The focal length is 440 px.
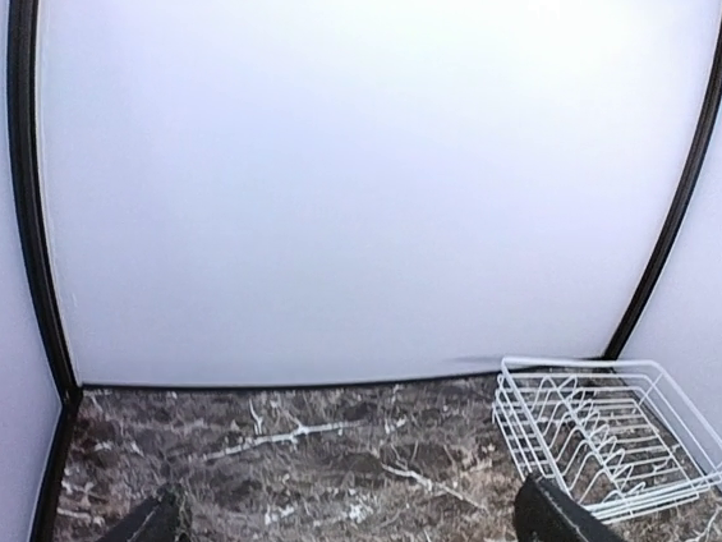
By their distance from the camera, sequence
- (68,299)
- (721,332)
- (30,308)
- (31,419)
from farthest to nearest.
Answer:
(721,332)
(68,299)
(30,308)
(31,419)

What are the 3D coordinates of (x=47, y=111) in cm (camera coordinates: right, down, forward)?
(-39.3, -20.2, 42.9)

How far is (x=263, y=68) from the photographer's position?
0.491 m

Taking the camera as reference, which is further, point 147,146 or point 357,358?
point 357,358

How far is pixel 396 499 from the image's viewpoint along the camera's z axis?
55.1 centimetres

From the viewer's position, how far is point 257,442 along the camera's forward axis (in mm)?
595

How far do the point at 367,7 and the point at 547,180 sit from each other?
0.410m

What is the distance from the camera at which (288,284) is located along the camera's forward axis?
2.133 ft

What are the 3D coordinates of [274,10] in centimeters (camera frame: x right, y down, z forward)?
(-10.2, -31.4, 45.9)

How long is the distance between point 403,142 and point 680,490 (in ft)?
2.611

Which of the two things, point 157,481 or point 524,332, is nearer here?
point 157,481

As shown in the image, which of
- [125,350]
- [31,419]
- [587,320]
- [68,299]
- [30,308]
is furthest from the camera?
[587,320]

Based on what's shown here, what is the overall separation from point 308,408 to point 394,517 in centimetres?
22.9

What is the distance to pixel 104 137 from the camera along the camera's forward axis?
18.55 inches

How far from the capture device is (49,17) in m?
0.374

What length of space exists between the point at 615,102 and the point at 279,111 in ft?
1.889

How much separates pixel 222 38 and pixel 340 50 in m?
0.147

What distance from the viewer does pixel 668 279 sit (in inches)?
33.57

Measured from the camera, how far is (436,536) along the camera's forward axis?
503 mm

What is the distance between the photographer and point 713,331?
0.725m

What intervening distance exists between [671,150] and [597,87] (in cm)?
28.3

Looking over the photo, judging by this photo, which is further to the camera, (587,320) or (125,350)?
(587,320)

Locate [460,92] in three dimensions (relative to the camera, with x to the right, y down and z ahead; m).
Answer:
(0.142, -0.251, 0.575)
